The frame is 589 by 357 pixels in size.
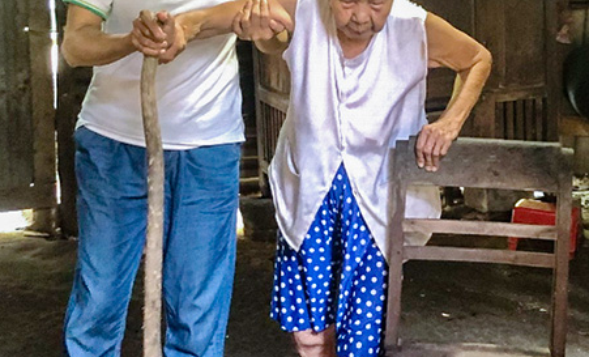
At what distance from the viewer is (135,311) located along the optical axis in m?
5.29

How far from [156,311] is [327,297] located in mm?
616

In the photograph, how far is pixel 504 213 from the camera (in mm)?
6734

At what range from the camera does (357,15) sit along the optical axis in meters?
2.89

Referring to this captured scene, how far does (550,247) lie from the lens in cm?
605

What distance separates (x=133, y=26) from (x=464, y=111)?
3.20ft

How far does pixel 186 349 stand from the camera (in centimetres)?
346

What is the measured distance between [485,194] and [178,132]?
3.71 metres

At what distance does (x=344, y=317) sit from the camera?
3.15 metres

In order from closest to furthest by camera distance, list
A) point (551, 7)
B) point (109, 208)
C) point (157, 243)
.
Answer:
point (157, 243) < point (109, 208) < point (551, 7)

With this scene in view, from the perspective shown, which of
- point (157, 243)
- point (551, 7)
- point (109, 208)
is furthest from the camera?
point (551, 7)

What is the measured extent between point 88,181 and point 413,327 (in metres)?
2.29

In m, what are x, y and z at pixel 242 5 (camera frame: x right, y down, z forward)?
(-0.15, -0.49, 3.03)

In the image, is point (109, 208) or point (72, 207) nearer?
point (109, 208)

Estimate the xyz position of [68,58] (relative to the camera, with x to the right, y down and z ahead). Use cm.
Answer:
(-65, -35, 314)

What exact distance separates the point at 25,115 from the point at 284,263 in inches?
153

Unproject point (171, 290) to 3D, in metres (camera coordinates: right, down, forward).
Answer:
(-0.38, 0.35, 3.41)

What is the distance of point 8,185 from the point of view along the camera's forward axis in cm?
674

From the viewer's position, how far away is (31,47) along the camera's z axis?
21.5ft

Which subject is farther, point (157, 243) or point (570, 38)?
point (570, 38)

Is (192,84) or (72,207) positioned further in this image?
(72,207)

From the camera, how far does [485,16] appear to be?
646cm

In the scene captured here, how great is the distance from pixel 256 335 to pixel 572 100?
371 centimetres
